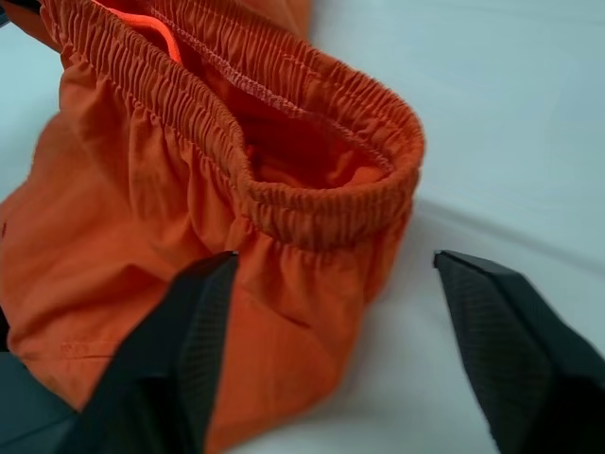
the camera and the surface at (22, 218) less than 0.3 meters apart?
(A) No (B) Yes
B
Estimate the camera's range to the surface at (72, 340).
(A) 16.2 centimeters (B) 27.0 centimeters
A
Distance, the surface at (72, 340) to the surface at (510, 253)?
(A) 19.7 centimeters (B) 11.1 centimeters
A
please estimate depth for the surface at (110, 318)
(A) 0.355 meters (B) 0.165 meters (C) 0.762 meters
B
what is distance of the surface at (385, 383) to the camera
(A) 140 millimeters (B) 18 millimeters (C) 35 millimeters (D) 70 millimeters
A
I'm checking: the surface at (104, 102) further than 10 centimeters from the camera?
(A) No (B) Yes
B
